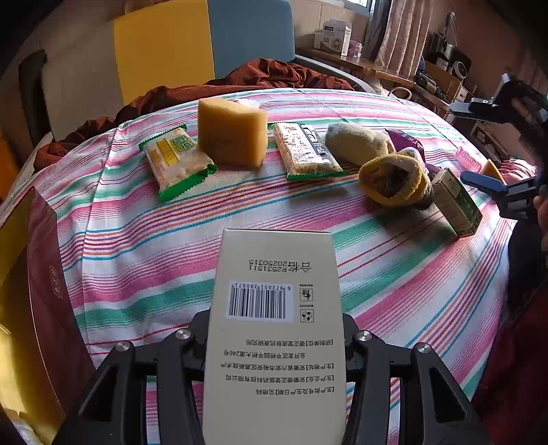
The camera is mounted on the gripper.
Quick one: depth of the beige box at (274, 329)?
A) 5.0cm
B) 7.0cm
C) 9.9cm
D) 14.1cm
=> B
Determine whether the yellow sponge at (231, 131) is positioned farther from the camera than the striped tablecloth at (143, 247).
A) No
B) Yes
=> B
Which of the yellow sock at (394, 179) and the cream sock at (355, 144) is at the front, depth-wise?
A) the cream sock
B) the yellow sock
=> B
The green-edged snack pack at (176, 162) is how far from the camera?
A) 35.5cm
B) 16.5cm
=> B
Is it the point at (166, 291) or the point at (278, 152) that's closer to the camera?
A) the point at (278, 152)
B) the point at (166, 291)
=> B
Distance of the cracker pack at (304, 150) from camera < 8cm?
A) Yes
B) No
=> B
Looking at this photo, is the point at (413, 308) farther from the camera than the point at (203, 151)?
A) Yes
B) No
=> B
